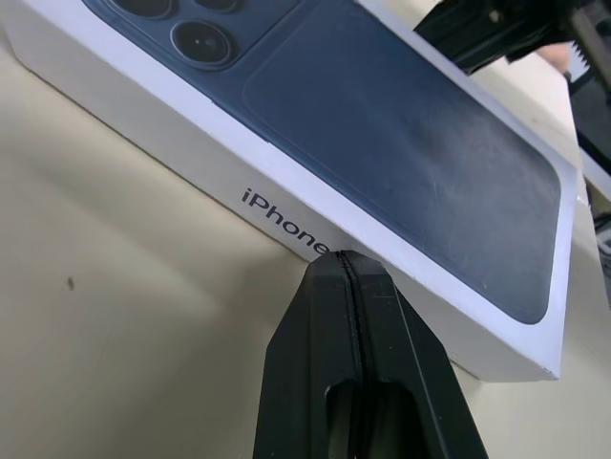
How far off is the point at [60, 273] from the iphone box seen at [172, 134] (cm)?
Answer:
4.1
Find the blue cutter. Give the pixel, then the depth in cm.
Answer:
Can't see any blue cutter.
